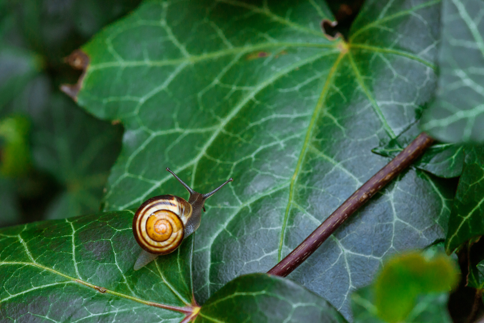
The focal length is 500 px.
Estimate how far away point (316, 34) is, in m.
0.199
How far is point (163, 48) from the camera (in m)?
0.208
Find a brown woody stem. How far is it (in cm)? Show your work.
Position in the image: (353, 205)
Opposite edges: (276, 274), (429, 136)
Size in the image = sqrt((429 - 276)^2 + (274 - 136)^2) = 206 px
Physical size ≈ 6.8 cm
Depth = focal length * physical size / size in the image = 500 * 6.8 / 206 = 16.5 cm
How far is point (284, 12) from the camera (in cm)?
20.2
